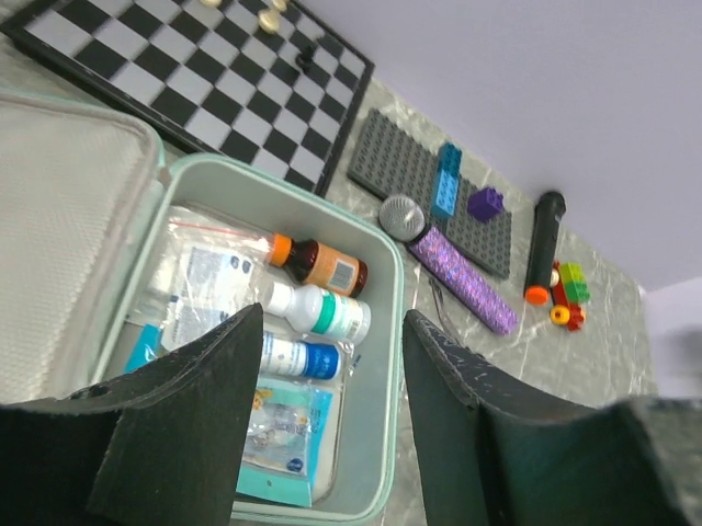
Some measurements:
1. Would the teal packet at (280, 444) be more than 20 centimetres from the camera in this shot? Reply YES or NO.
YES
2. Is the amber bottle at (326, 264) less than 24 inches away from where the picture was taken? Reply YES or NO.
YES
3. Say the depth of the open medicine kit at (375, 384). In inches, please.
14.8 inches
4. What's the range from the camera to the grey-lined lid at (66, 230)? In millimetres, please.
270 millimetres
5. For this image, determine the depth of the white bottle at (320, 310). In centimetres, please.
38.8 centimetres
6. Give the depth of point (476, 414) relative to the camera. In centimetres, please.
6.5 centimetres
